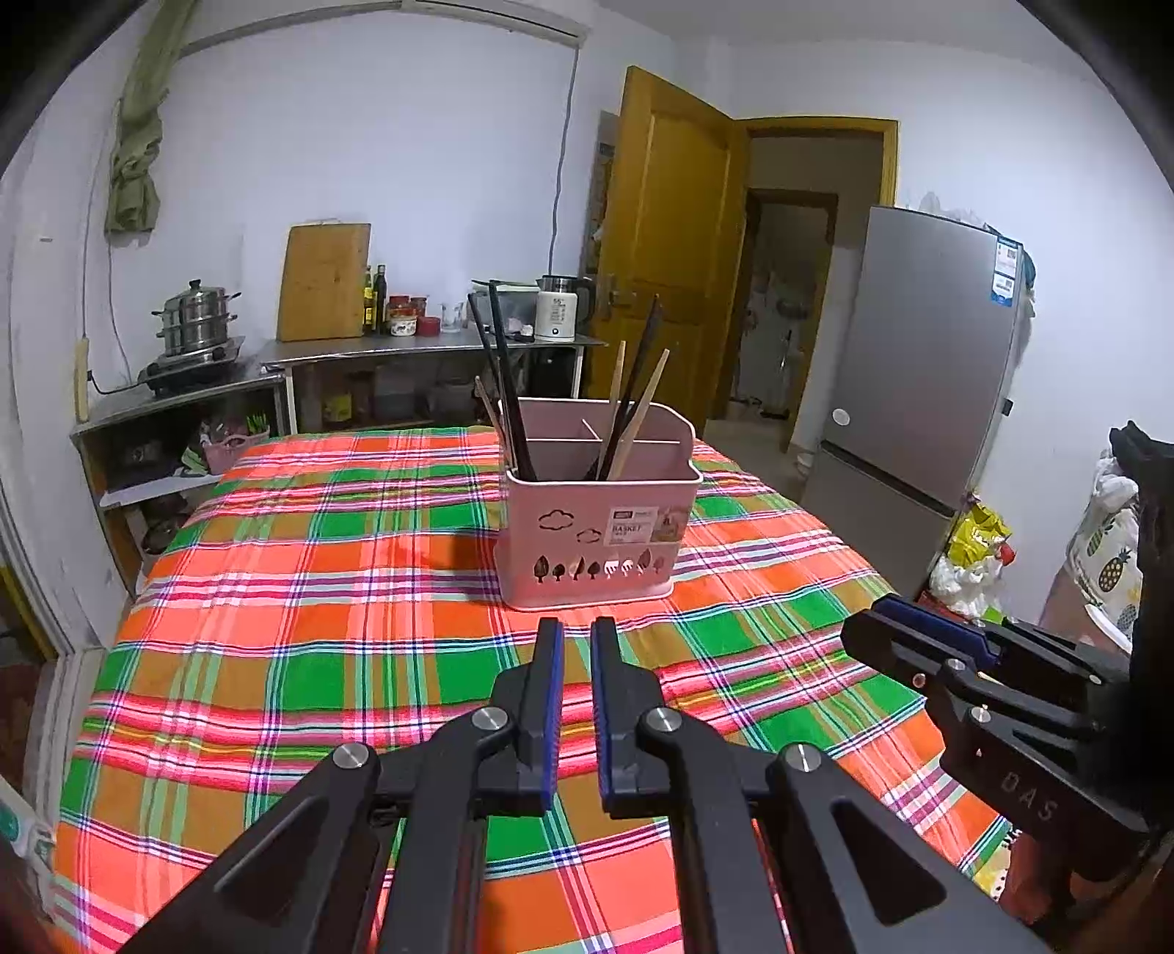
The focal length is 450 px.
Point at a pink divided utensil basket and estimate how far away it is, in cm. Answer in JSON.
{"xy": [577, 541], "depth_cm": 33.1}
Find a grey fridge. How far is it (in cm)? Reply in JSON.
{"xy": [923, 376], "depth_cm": 90.9}
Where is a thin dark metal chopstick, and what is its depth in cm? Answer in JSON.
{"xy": [511, 405], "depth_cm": 29.4}
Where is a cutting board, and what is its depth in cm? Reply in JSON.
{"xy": [323, 273], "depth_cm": 124.9}
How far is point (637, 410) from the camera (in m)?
0.317
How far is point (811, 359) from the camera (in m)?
2.759
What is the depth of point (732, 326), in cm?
323.4
